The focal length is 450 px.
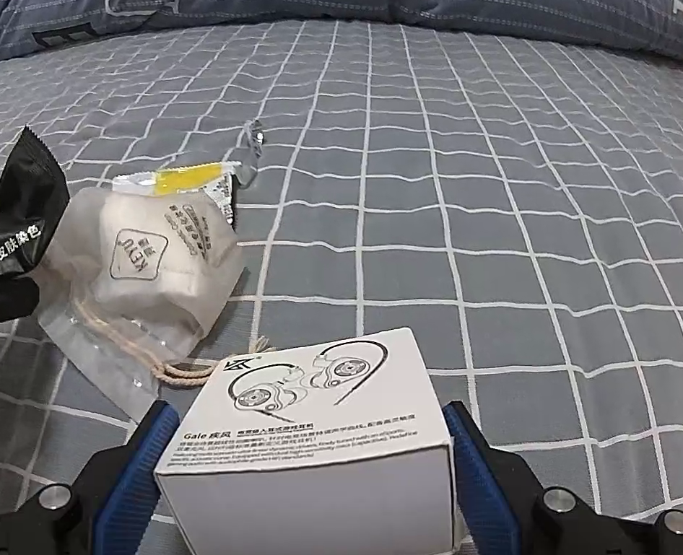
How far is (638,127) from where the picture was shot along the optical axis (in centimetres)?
39.0

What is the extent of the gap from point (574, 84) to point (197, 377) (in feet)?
1.772

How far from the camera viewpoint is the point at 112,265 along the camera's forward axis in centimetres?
18.0

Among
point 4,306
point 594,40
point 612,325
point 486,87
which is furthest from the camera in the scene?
point 594,40

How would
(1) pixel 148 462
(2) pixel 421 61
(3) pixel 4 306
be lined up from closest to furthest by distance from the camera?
1. (1) pixel 148 462
2. (3) pixel 4 306
3. (2) pixel 421 61

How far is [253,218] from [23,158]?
0.451 feet

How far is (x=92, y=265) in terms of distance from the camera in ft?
0.599

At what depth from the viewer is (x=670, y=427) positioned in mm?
164

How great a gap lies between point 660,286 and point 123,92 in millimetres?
544

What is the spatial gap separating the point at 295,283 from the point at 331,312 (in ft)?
0.085

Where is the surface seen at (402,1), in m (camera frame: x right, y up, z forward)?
(0.098, 0.418, 0.578)

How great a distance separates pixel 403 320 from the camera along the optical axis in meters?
0.209

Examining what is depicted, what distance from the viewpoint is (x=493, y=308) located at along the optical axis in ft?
0.697

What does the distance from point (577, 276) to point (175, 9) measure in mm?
698

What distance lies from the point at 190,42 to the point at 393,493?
0.660m

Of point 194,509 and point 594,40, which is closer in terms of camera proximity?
point 194,509

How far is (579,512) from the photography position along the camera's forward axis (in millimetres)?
64

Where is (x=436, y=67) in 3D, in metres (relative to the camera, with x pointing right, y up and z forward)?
(0.115, 0.250, 0.480)

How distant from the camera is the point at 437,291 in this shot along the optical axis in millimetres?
220

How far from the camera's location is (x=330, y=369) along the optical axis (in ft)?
0.418

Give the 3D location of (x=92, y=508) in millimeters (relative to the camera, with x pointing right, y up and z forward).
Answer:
(-45, -42, 64)

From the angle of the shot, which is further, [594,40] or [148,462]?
[594,40]

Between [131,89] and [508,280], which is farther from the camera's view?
[131,89]
